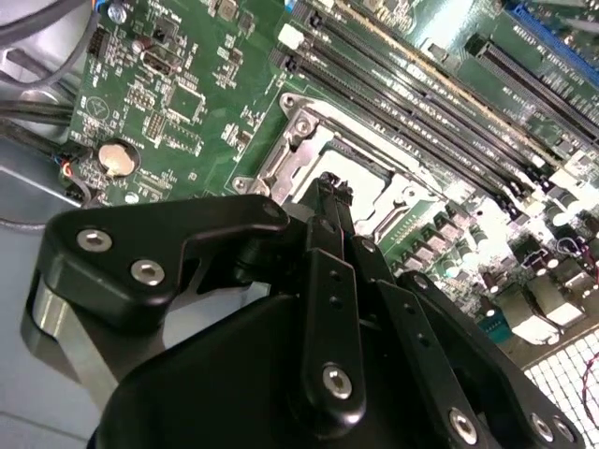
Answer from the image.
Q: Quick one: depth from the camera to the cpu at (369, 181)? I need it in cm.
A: 20.0
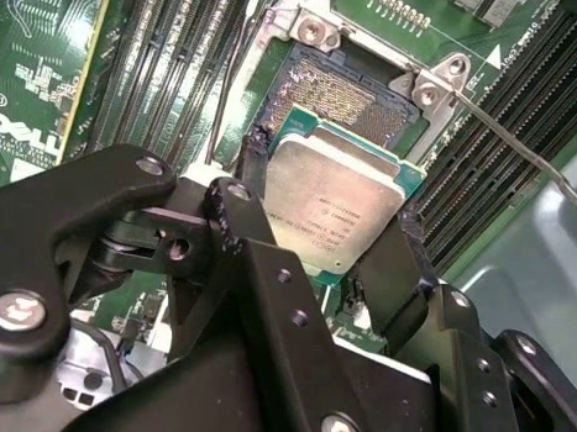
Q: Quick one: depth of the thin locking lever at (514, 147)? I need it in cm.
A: 18.5
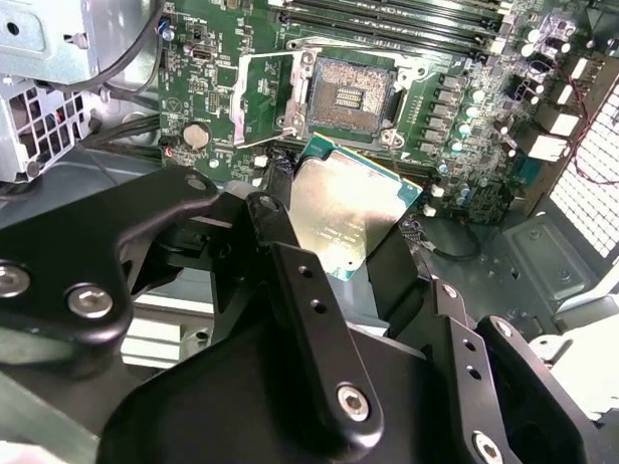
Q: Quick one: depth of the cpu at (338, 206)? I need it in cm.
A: 14.6
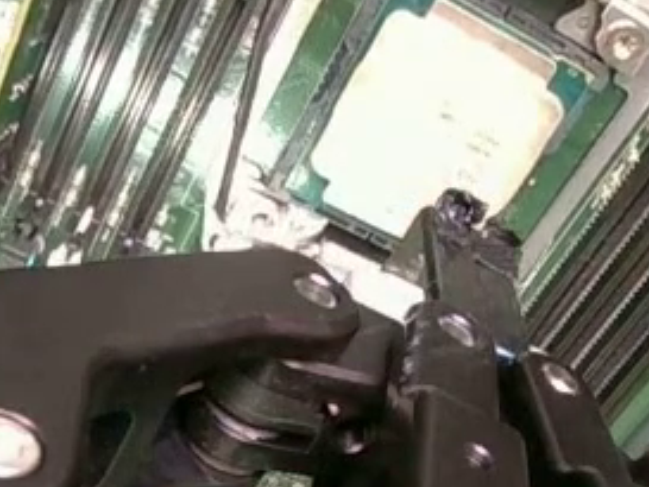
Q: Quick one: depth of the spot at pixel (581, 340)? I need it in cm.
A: 22.5
